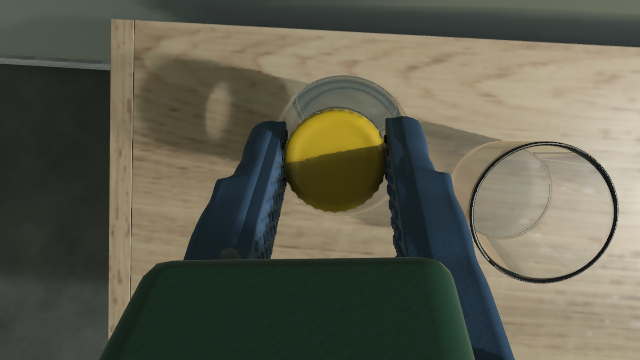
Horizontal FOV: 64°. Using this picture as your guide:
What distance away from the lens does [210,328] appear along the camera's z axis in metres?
0.04

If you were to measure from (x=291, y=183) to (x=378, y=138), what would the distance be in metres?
0.03

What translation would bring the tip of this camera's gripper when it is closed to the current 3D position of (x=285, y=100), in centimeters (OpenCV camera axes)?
(-3.1, -4.6, 20.6)

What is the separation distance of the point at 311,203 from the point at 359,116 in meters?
0.03

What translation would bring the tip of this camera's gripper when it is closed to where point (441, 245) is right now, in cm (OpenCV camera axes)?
(1.9, 2.6, -6.6)

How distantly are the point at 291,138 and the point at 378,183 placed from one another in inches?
1.13

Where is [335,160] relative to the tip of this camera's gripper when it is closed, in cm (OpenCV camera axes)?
(-0.1, 0.7, -1.9)

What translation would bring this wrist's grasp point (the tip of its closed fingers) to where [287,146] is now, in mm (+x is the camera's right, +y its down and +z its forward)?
(-15, 3, -19)

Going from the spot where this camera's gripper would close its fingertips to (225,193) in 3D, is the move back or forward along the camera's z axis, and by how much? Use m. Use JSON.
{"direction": "back", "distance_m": 0.042}

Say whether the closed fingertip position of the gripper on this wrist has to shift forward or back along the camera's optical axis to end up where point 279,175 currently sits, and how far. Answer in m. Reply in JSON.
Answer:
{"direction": "back", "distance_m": 0.023}

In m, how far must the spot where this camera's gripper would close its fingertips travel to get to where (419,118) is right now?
0.21

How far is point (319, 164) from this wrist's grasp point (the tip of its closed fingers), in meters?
0.02

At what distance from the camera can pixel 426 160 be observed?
136 mm

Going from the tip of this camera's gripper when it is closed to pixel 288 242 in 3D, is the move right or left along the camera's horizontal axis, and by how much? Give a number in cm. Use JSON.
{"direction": "left", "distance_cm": 2.9}

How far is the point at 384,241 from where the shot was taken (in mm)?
382

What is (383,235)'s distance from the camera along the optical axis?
382 millimetres

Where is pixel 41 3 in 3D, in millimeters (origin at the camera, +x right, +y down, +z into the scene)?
(-244, -155, 446)

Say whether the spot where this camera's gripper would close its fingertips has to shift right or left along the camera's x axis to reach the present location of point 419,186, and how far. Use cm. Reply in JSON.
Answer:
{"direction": "right", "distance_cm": 1.9}

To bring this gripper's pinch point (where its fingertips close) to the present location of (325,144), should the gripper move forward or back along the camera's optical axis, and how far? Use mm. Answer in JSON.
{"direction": "back", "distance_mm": 20}

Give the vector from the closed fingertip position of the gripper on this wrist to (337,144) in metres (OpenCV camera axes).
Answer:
(0.000, 0.002, -0.020)
